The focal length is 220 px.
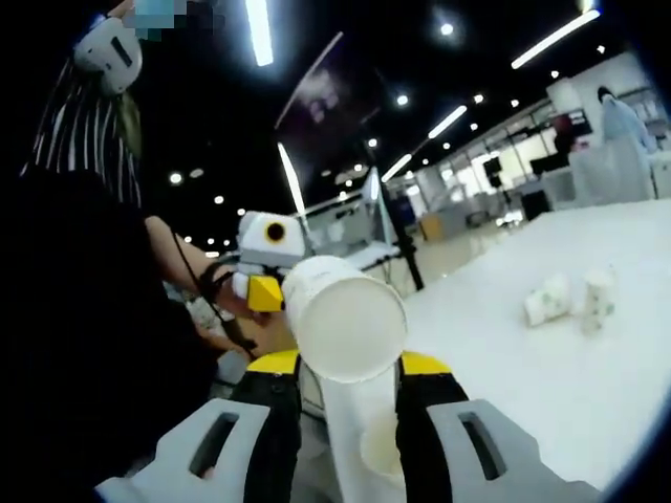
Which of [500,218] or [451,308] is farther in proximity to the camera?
[500,218]

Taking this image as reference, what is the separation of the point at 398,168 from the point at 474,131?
2203mm

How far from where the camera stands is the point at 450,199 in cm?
465.2

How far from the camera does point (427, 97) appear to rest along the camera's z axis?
3.002 m

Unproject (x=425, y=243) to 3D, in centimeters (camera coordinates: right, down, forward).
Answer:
(189.7, -27.3, 519.3)

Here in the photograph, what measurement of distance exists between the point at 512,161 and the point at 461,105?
181.0 cm

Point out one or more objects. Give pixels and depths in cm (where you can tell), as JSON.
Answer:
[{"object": "white table", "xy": [545, 388]}, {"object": "top cup", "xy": [346, 320], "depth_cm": 9.1}]

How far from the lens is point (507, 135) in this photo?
11.680ft

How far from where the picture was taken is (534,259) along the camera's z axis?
45.6 centimetres

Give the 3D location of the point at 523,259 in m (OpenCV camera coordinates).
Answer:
(0.510, 0.013, 0.495)

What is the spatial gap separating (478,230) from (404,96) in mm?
3275

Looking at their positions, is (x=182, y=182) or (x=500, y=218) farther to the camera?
(x=500, y=218)

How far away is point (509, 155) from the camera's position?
3.711 meters

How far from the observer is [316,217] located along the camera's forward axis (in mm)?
5968

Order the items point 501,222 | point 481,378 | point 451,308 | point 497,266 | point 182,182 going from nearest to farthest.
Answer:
point 481,378
point 451,308
point 497,266
point 182,182
point 501,222

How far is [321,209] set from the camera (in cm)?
592.7

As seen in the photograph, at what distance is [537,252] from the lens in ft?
1.592

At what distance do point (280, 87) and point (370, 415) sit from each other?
9.863 ft
